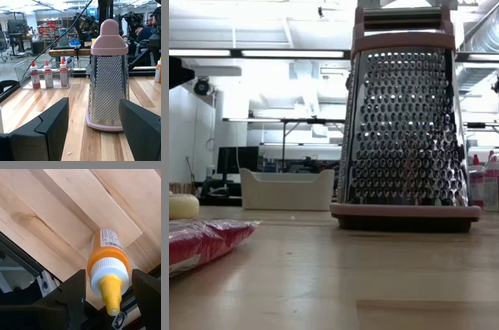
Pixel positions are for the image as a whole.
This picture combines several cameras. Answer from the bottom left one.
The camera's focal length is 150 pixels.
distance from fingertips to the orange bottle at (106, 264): 1.7 cm
